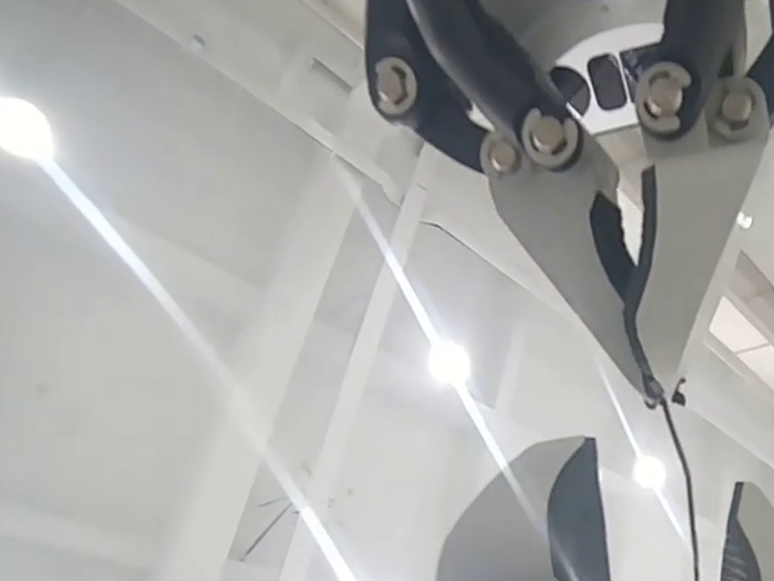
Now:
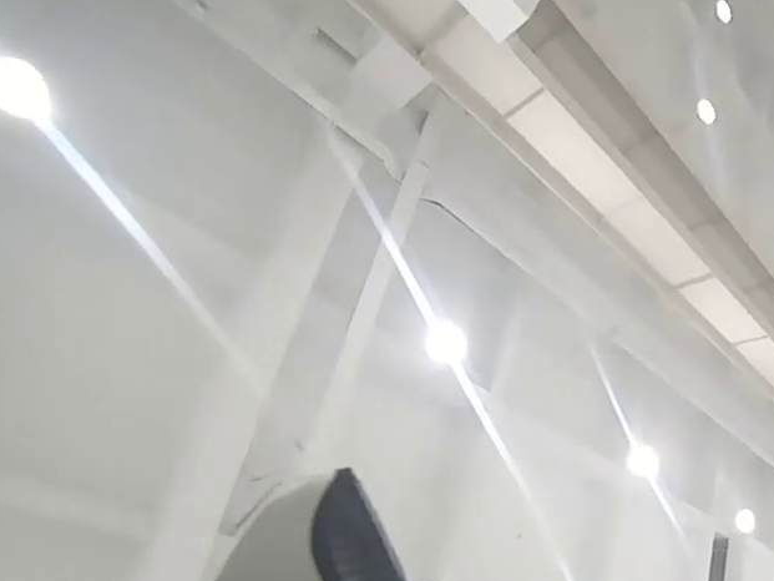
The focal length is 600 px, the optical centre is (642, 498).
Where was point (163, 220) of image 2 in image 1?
[167, 254]
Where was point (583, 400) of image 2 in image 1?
[586, 415]
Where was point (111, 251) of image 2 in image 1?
[117, 286]
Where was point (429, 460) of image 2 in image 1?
[434, 480]
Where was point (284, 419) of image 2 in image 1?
[290, 444]
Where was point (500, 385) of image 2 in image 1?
[504, 403]
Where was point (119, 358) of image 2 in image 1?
[127, 390]
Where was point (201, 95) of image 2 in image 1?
[200, 130]
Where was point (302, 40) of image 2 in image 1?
[297, 72]
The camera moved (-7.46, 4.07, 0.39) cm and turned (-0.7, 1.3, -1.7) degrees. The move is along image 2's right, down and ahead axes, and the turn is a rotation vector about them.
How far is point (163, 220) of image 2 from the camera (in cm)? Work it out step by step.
Same point in image 1: (167, 254)
Lens distortion: too large to triangulate
Estimated depth ≈ 338.1 cm
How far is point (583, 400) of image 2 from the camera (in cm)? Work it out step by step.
Same point in image 1: (586, 415)
Lens distortion: small
With the camera's turn undone = (586, 415) rotated by (0.7, -1.3, 1.7) degrees = (575, 405)
Disparity in x = 575 − 583 = -8 px, too small to triangulate
Estimated depth ≈ 522.7 cm
